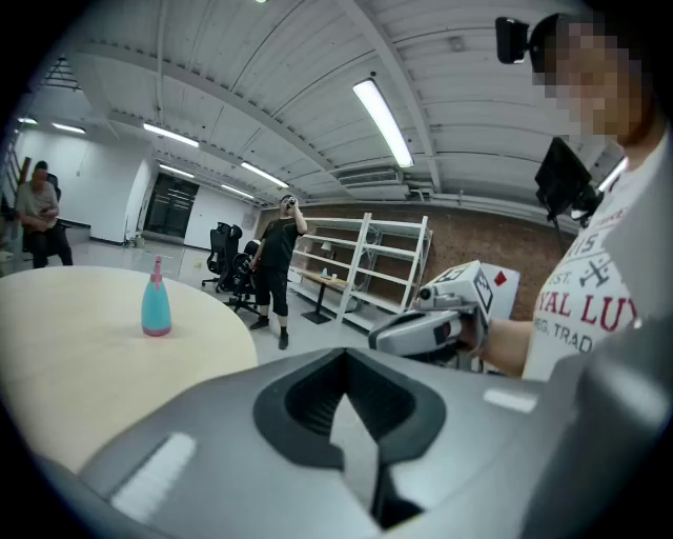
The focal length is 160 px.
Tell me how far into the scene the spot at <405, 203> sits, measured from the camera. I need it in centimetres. approx. 277.8 cm
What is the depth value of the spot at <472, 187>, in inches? approx. 80.1 in
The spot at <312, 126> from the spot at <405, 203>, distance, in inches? approx. 81.5 in
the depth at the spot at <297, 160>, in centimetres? approx. 289.8 cm
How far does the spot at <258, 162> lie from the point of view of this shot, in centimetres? approx. 316.4 cm
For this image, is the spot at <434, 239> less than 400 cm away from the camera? yes
